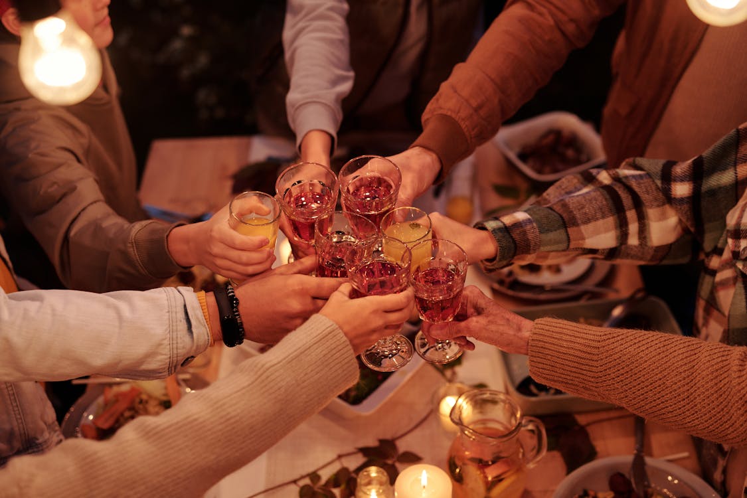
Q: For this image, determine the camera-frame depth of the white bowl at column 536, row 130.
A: 1.82 metres
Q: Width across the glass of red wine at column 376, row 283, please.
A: 0.07 metres
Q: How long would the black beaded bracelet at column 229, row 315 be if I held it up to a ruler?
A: 0.07 metres
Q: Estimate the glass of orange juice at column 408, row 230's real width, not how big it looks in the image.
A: 0.07 metres
